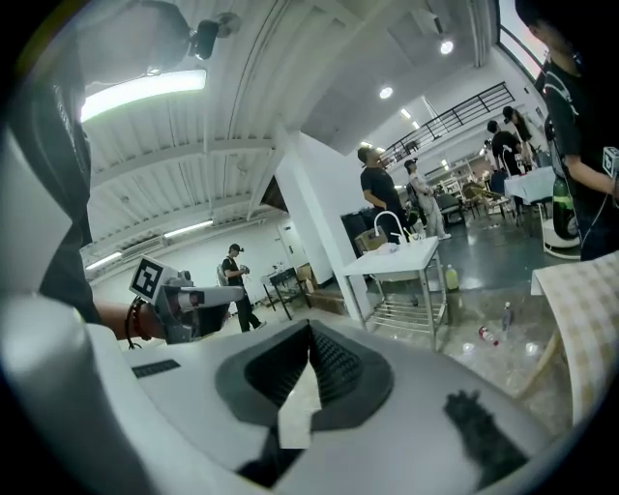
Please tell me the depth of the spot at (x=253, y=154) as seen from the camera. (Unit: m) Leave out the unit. 1.91
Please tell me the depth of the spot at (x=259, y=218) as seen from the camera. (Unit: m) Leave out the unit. 3.96
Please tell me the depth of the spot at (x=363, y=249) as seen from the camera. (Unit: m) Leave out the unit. 1.75
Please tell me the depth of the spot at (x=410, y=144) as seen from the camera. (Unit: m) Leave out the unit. 4.13
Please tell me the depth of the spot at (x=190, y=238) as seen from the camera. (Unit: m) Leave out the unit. 2.94
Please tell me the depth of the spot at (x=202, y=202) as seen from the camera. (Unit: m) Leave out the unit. 2.40
